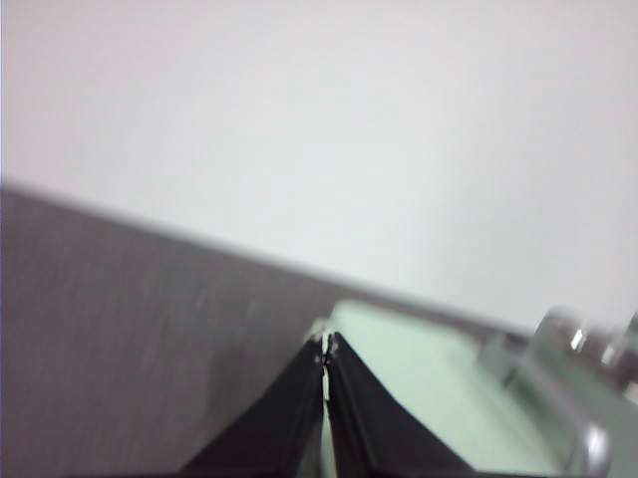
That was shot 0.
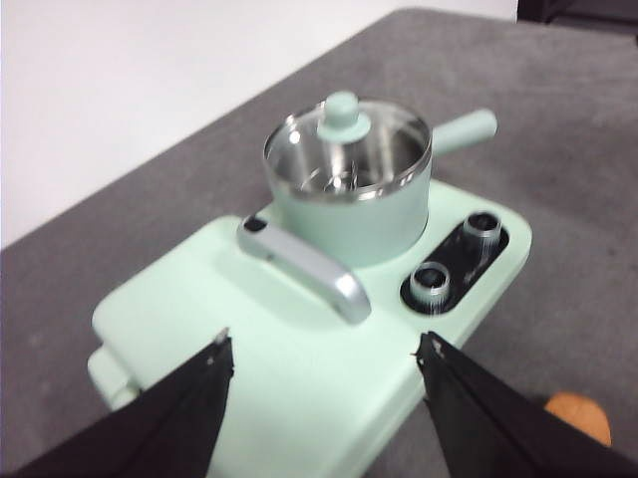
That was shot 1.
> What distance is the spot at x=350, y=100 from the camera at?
About 40 cm.
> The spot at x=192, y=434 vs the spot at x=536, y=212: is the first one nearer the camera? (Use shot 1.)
yep
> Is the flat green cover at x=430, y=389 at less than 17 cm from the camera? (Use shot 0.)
nope
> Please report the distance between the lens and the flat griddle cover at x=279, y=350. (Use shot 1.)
That's 34 cm.
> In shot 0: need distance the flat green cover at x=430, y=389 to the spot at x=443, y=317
Best guess: 47 cm.
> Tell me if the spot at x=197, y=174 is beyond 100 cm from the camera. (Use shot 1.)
nope
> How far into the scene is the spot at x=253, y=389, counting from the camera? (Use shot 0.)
About 42 cm.
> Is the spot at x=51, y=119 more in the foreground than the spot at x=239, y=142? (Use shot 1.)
yep
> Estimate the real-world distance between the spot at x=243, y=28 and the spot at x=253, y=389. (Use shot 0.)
Looks like 49 cm.
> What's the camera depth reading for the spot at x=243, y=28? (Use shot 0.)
I'd estimate 64 cm.
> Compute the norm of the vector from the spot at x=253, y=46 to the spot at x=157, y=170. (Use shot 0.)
23 cm or so.
